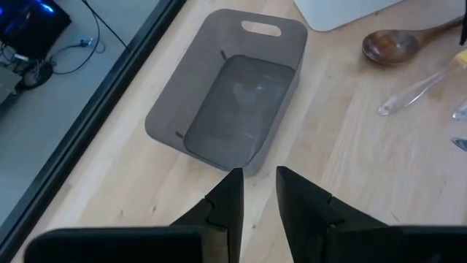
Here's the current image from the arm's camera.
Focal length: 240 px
Would you say the wooden spoon is left or right of the gripper?
right

What's the depth to the wooden spoon (meters)?
0.308

Am I, at my fingertips, closer than 0.3 m to the grey bin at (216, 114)?
yes

In the wrist cam, what up/down offset separates the end effector's pointing axis from the wooden spoon (meters)?
0.058 up

